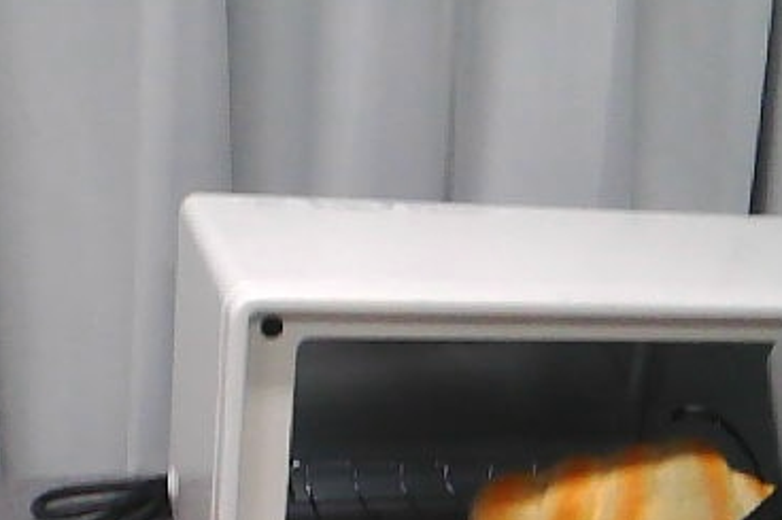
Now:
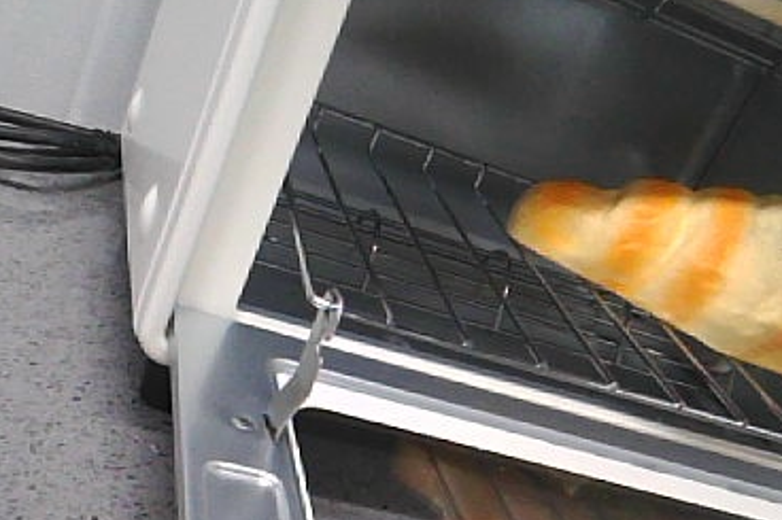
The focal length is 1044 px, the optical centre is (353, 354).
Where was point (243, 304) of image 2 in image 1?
out of view
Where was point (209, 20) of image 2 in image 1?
[202, 459]
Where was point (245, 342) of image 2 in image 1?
out of view
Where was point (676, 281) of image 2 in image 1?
out of view
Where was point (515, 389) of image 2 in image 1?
out of view
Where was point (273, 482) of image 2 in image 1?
out of view
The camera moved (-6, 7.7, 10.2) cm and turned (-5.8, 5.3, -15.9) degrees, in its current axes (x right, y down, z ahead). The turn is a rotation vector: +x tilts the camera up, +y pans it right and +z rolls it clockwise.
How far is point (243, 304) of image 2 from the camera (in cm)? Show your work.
Match in image 1: out of view, so can't triangulate
Depth by eye ≈ 32.1 cm
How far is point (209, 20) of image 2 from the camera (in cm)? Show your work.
Match in image 1: (202, 459)
Lens distortion: small
Without the rotation = (202, 459) rotated by (5.8, -5.3, 15.9) degrees = (95, 296)
Shift in y = 296 - 20 = 276 px
Pixels from centre = 296 - 354 = -58 px
Depth = (focal length · move down - pixels from centre · move ahead) / shift = (1044 · 7.7 - (-58) · 10.2) / 276 = (8038.8 - (-591.6)) / 276 = 8630.4 / 276 = 31.3 cm
